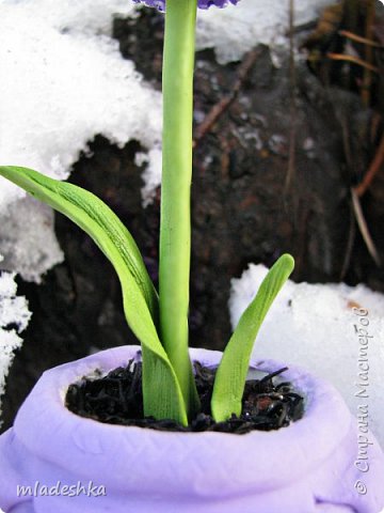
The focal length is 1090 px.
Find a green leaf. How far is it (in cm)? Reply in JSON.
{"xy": [245, 344], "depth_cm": 27.5}
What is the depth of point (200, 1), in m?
0.271
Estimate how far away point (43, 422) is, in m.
0.263
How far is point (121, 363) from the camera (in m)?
0.311
